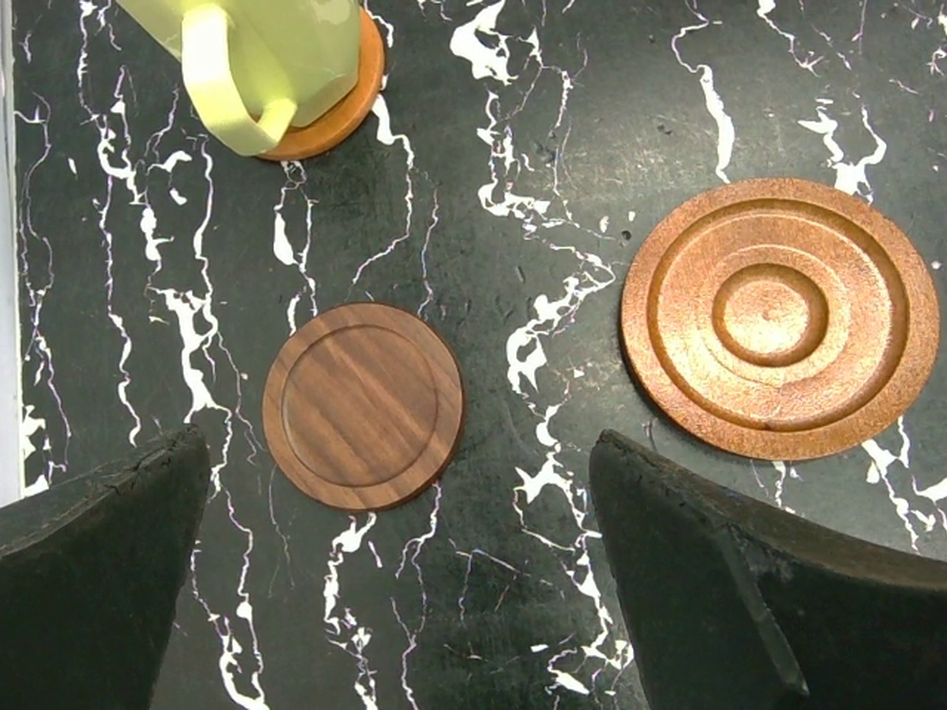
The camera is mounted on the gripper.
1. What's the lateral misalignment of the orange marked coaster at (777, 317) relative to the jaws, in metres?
Right: 0.144 m
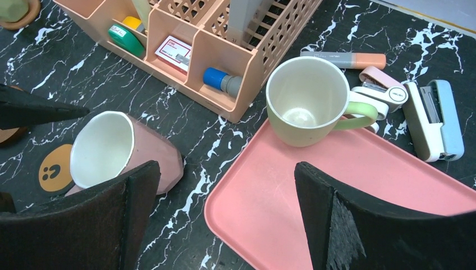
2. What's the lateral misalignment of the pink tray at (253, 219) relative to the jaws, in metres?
Right: 0.027 m
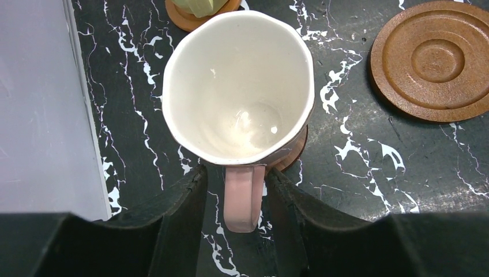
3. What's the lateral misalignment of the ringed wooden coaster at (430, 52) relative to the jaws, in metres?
Right: 0.171 m
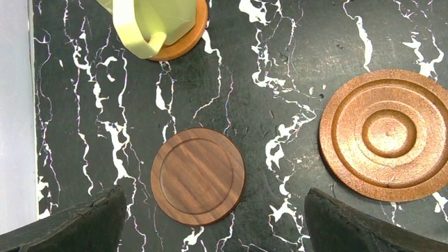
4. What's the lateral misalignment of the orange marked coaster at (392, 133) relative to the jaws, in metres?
Right: 0.144 m
